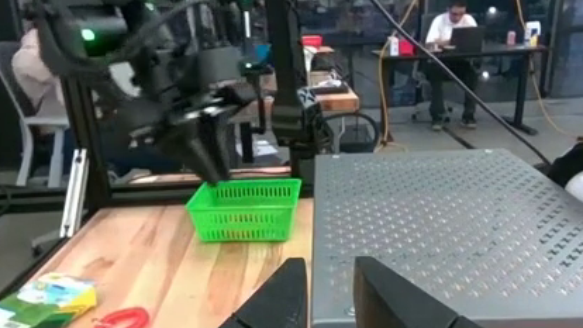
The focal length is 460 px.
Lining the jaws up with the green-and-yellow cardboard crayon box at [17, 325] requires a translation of 27.4 cm left and 20.1 cm down.
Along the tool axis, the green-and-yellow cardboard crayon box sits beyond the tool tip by 26.6 cm.
